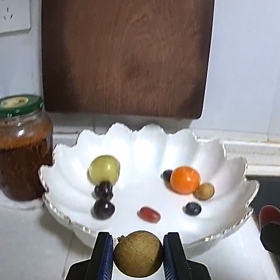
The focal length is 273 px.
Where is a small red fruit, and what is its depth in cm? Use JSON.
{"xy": [148, 213], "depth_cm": 34.7}
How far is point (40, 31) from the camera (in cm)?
39.3
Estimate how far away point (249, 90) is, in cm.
44.6
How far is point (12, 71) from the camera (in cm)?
43.0
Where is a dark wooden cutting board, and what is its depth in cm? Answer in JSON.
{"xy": [130, 8], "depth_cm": 35.4}
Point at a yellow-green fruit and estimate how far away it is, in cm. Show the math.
Location: (103, 168)
Edges: (87, 170), (120, 170)
Apparent span = 120 - 87 = 33 px
True span ≈ 4.8 cm
Distance from the camera = focal length · true span / apparent span = 273 · 4.8 / 33 = 39.7 cm
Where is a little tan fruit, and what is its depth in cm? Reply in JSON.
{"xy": [204, 190], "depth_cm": 38.3}
